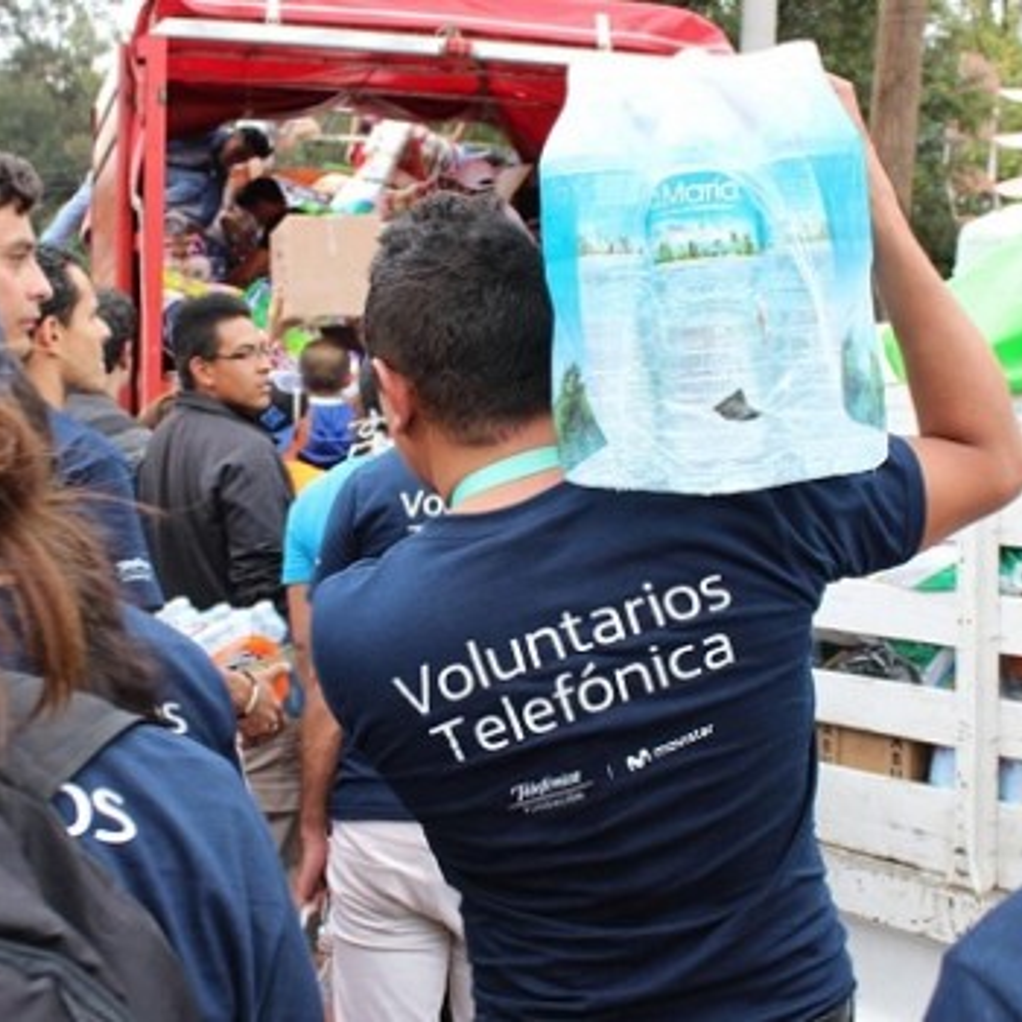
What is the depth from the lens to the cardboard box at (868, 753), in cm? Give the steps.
Edges: (819, 742), (929, 764)
Real size parallel to the image plane ≈ 26.0 cm
Apparent size = √((929 − 819)² + (764 − 742)²) = 112 px
Focal length ≈ 1670 px
Distance from the camera = focal length × real size ÷ apparent size = 1670 × 26.0 ÷ 112 = 387.7 cm
